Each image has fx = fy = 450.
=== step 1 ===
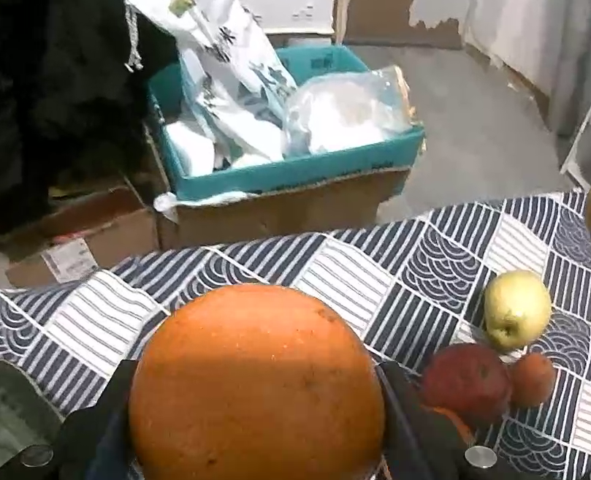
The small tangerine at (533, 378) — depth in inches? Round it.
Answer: 13 inches
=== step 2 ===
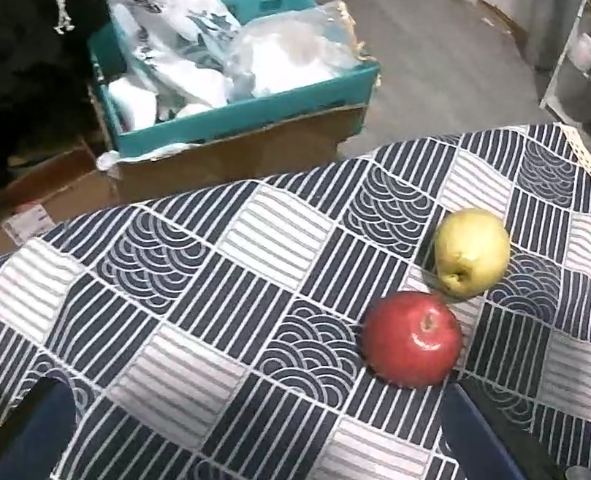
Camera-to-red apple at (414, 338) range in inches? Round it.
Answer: 11 inches
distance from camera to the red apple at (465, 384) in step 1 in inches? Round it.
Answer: 12 inches
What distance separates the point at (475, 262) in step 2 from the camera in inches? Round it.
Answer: 13 inches
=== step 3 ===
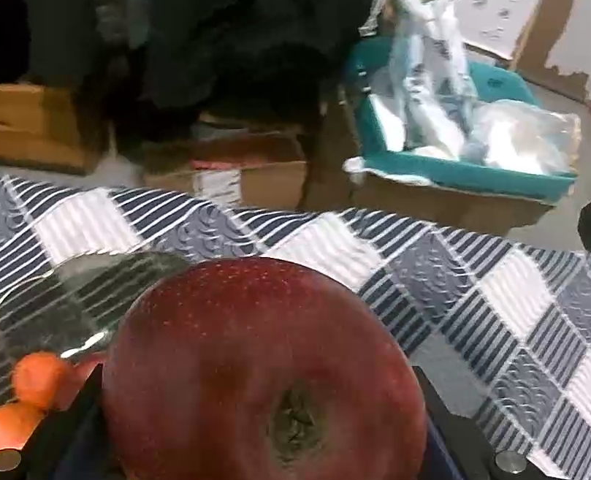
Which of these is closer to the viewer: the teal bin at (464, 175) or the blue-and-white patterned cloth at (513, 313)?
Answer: the blue-and-white patterned cloth
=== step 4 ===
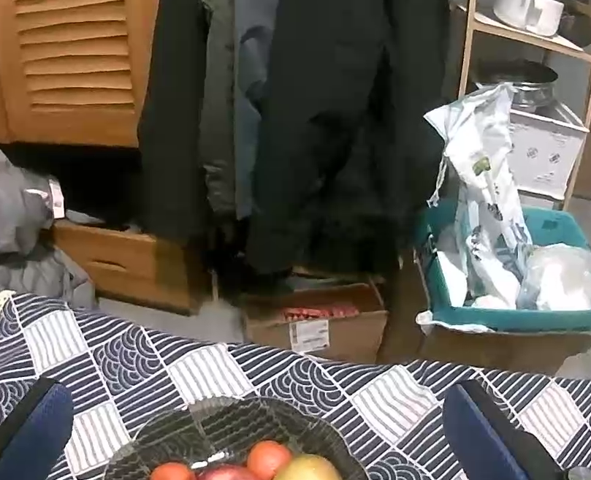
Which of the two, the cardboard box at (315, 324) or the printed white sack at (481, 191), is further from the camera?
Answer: the cardboard box
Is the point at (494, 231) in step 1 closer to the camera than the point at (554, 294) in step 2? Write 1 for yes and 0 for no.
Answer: 0
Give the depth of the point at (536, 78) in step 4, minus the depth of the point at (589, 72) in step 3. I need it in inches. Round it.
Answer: -29 inches
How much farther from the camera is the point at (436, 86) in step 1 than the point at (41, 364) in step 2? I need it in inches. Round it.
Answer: 48 inches
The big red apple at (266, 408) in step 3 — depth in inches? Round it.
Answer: 3 inches
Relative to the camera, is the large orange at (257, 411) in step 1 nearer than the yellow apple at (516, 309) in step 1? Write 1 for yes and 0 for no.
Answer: 1
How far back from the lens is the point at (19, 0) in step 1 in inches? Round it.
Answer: 15 inches
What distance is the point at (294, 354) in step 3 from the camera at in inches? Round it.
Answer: 3 inches
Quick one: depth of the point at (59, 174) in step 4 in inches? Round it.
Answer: 38 inches
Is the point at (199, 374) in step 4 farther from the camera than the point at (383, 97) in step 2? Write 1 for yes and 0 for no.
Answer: 0
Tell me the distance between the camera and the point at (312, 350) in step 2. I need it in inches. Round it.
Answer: 13 inches
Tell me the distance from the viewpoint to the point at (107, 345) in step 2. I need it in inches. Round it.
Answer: 12 inches
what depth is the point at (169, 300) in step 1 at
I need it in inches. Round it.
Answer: 14 inches
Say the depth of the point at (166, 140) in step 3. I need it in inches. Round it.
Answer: 31 inches
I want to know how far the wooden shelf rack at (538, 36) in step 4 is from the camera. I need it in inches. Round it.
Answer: 28 inches
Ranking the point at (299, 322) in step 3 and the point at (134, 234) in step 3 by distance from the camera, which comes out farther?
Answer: the point at (134, 234) in step 3
